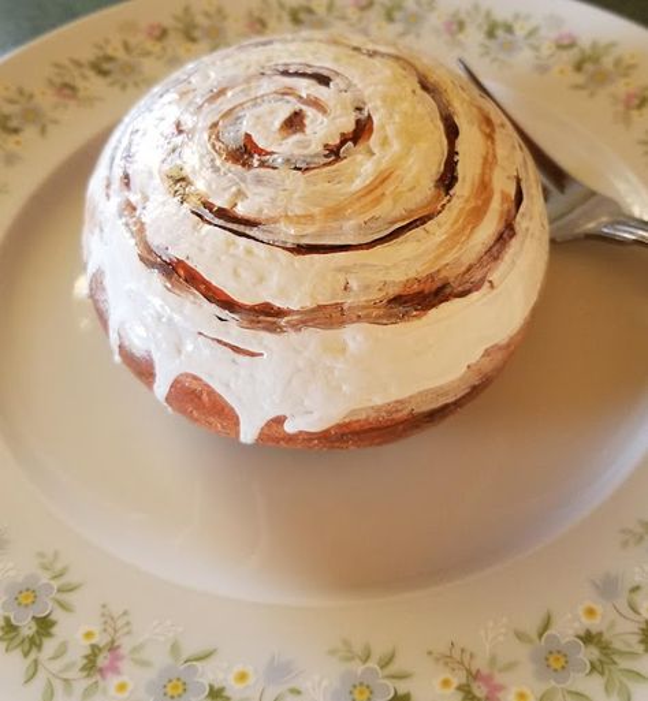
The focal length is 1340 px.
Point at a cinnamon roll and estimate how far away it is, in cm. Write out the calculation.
Location: (313, 242)
Opposite edges: (84, 238), (547, 242)
Size in pixels = sqrt((547 - 84)^2 + (242 - 238)^2) = 463 px
Real size: about 9.7 cm
Distance = focal length * real size / size in pixels = 1340 * 9.7 / 463 = 28.1 cm
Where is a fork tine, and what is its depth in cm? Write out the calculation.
Location: (533, 148)
Opposite edges: (458, 59), (565, 187)
Size in pixels = sqrt((565 - 458)^2 + (187 - 59)^2) = 167 px
Real size: about 4.4 cm
Distance = focal length * real size / size in pixels = 1340 * 4.4 / 167 = 35.3 cm
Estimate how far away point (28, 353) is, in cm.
33.4
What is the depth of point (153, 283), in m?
0.281
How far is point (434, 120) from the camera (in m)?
0.291
